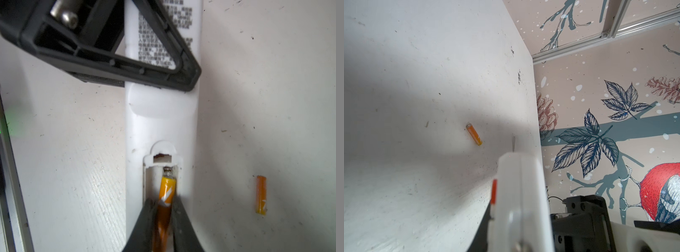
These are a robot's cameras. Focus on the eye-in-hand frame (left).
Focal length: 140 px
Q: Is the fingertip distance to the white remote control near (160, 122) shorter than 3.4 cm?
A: no
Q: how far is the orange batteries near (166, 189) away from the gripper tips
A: 13 mm
